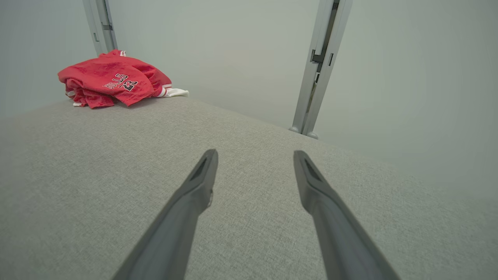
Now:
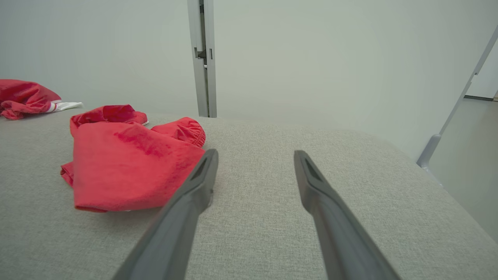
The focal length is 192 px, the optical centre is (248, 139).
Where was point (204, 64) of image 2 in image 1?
[318, 71]
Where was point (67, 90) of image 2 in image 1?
[176, 74]
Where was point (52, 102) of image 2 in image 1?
[163, 87]
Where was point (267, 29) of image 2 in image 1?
[421, 38]
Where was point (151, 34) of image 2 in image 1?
[267, 29]
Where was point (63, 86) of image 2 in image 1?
[174, 70]
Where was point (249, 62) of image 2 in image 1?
[379, 77]
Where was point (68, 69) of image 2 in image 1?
[182, 55]
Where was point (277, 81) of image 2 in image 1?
[413, 108]
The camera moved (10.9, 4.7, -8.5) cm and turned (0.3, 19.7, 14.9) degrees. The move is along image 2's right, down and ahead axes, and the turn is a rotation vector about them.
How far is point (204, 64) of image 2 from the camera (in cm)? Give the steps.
In image 1: (318, 71)
Lens distortion: small
Corrected for the turn = (318, 71) rotated by (-0.3, -19.7, -14.9) degrees = (231, 69)
Parallax in x = 231 - 204 = 27 px
Pixels from centre = 231 - 248 = -17 px
Depth = (focal length × move right - pixels from centre × move ahead) / parallax = (192 × 10.9 - (-17) × (-8.5)) / 27 = (2092.8 - 144.5) / 27 = 1948.3 / 27 = 72.2 cm
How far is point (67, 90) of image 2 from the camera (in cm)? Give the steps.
In image 1: (176, 74)
Lens distortion: too large to triangulate
Depth ≈ 78.3 cm
